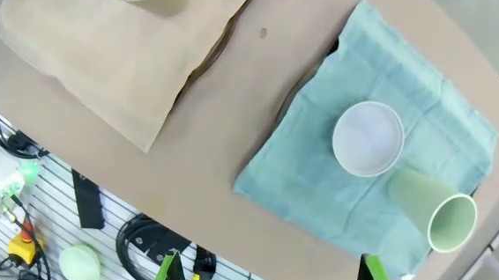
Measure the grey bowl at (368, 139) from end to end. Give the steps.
Actual span ~ 11.4 cm
Edge pixels: (368, 101), (368, 177)
Span in pixels = 177 - 101 = 76 px
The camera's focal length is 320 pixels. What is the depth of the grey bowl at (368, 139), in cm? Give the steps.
Depth = focal length * actual span / span in pixels = 320 * 11.4 / 76 = 48.0 cm
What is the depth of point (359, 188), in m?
0.529
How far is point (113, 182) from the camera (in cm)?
50.5
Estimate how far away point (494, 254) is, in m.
1.696
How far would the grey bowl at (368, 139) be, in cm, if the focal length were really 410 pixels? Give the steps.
Depth = focal length * actual span / span in pixels = 410 * 11.4 / 76 = 61.5 cm
